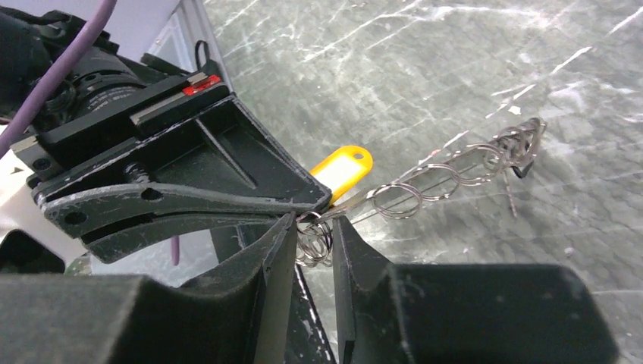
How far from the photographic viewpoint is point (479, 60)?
0.28 meters

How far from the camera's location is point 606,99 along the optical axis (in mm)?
227

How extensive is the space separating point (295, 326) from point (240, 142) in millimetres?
249

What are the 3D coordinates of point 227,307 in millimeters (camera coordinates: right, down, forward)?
(-14, 18, 47)

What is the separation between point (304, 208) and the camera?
0.15m

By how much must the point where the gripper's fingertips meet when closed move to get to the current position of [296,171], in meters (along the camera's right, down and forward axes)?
(-0.009, -0.023, 0.014)

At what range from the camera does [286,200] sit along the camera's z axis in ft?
0.50

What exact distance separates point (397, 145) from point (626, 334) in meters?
0.21

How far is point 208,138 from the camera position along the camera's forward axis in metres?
0.17

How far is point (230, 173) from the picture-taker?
0.16m

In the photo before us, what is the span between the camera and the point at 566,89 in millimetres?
241

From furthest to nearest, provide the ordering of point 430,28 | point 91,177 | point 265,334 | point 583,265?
point 430,28, point 583,265, point 91,177, point 265,334

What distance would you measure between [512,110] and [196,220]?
246 mm

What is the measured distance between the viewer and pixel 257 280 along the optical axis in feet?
0.24

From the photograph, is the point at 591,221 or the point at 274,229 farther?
the point at 591,221

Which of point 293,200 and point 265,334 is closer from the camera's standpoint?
point 265,334

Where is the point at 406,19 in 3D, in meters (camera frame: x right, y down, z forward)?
(0.079, -0.162, 0.329)

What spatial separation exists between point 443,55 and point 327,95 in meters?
0.13

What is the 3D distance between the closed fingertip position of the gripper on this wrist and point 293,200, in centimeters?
1.4

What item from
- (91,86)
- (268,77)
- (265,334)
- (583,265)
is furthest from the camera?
(268,77)

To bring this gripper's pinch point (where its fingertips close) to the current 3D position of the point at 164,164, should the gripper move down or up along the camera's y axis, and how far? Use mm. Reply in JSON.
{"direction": "up", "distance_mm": 27}

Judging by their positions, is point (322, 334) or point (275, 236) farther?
point (322, 334)

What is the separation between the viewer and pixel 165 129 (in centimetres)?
16.1

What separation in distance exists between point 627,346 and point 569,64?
0.635 ft

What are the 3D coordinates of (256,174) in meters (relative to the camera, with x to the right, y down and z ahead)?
(-0.035, -0.003, 0.163)

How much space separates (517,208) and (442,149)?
77 millimetres

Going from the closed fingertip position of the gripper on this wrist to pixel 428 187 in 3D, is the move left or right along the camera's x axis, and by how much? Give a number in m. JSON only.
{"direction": "right", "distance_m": 0.095}
